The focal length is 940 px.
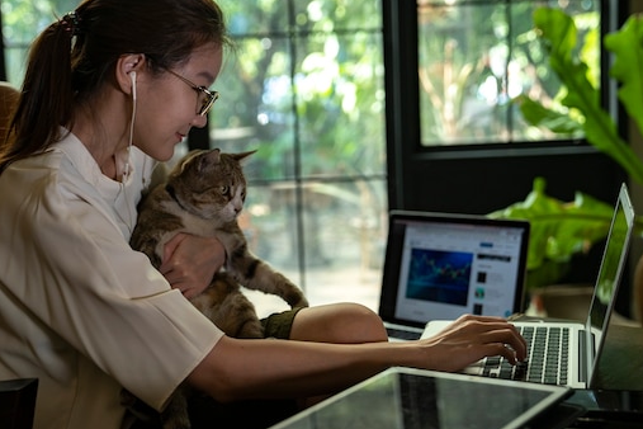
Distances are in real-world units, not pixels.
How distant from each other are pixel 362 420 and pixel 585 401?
0.35m

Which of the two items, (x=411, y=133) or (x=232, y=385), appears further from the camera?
(x=411, y=133)

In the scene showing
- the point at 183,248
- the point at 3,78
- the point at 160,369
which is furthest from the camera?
the point at 3,78

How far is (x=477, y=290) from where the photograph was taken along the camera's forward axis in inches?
77.2

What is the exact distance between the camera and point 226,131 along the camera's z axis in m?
3.66

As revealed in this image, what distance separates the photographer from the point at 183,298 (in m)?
1.32

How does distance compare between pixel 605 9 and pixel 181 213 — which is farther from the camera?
pixel 605 9

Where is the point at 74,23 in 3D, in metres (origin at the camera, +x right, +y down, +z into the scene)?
(-0.40, -0.31, 1.50)

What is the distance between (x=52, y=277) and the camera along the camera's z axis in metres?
1.31

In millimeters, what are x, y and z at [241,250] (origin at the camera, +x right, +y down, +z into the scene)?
(-158, 72, 1855)

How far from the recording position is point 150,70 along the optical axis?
1465 mm

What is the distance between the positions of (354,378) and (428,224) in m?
0.77

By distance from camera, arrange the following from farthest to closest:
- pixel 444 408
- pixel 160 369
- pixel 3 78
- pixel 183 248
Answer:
pixel 3 78 → pixel 183 248 → pixel 160 369 → pixel 444 408

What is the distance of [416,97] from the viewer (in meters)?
3.62

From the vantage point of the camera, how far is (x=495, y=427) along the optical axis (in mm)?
981

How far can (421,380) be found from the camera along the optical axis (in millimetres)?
1120

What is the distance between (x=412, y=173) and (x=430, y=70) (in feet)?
1.34

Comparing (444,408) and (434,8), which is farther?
(434,8)

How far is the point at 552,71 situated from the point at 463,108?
37cm

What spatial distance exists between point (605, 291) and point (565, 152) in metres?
2.33

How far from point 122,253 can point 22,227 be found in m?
0.15

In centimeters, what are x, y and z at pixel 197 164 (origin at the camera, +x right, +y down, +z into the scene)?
(-24, -10, 177)

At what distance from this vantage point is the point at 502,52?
11.9ft
